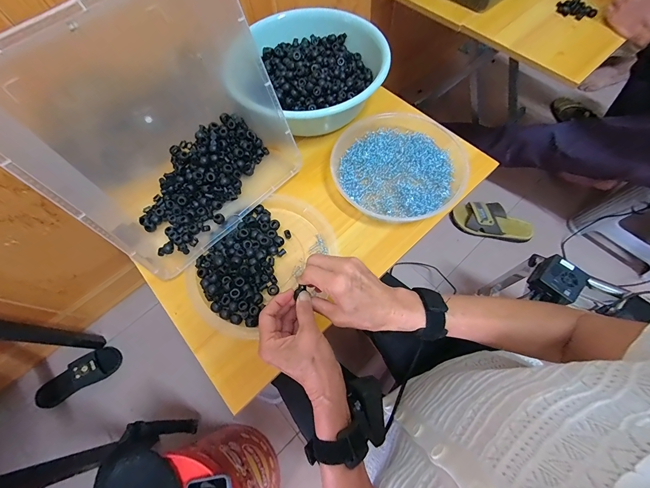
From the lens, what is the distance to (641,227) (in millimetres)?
975

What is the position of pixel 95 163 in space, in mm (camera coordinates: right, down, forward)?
(-349, -123, 437)

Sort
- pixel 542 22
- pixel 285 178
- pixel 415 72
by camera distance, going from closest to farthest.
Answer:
pixel 285 178
pixel 542 22
pixel 415 72

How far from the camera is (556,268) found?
1.907ft

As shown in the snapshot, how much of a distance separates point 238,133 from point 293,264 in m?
0.261

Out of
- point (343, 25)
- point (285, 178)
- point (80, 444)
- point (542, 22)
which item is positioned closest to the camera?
point (285, 178)

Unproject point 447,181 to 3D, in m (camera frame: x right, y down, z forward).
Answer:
(0.215, -0.110, 0.504)

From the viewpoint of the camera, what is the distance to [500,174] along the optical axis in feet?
3.353

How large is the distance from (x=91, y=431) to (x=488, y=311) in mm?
1084

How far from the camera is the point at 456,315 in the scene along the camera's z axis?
0.316 metres

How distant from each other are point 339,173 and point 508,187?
83.1cm

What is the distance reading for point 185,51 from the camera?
0.444 metres

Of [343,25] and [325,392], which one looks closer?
[325,392]

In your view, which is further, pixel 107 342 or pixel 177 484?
pixel 107 342

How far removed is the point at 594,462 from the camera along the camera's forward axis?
161 mm

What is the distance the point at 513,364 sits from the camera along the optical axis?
36.8 centimetres

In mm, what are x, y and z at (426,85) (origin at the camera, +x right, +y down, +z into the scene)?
(462, -723, 1315)

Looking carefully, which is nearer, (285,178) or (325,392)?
(325,392)

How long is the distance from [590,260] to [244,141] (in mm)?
1138

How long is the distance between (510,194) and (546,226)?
0.160m

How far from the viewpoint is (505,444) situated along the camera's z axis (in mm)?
201

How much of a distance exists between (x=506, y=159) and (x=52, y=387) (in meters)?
1.582

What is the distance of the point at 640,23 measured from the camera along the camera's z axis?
0.614 meters
